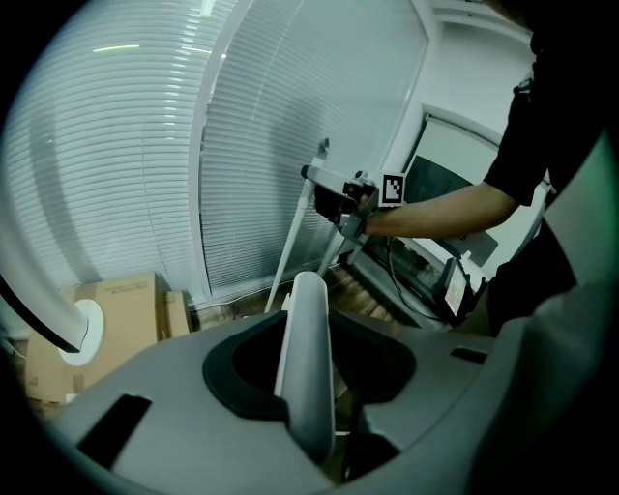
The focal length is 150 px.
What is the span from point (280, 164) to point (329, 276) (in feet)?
3.190

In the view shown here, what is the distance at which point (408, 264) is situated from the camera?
182.3 centimetres

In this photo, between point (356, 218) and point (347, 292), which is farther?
point (347, 292)

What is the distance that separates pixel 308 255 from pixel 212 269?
2.118 ft

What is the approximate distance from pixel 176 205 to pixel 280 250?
0.572 m

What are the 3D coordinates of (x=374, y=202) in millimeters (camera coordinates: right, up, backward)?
(118, 78, -243)

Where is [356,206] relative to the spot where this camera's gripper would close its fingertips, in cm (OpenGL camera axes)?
(8.3, 12.9, -15.7)

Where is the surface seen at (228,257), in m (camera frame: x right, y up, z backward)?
(-0.388, -0.059, -0.655)

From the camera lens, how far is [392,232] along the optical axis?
273mm

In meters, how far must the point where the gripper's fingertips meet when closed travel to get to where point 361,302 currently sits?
1.160

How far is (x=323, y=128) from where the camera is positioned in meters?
0.527

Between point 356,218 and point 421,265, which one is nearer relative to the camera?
point 356,218

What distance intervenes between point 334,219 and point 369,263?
1.398 metres

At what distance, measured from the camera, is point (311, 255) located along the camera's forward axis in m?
1.109

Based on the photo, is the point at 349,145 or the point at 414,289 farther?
the point at 414,289

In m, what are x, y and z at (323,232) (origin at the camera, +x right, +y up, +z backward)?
(0.103, 0.092, -1.012)

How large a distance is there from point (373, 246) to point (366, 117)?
155.8 centimetres

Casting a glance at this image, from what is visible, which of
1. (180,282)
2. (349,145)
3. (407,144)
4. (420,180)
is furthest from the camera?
(407,144)

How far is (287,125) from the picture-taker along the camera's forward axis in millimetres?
444

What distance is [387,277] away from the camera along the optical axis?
1436 mm

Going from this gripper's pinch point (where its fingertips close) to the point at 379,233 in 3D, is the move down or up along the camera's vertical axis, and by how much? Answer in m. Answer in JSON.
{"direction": "up", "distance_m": 0.079}

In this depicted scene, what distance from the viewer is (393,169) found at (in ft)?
3.366

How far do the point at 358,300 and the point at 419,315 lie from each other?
2.217 ft

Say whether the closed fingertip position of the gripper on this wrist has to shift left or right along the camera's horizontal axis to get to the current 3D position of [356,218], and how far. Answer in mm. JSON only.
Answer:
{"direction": "right", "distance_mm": 87}

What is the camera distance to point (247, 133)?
0.387 meters

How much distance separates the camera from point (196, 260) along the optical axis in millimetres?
536

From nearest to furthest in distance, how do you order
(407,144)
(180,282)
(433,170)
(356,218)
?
(356,218)
(180,282)
(433,170)
(407,144)
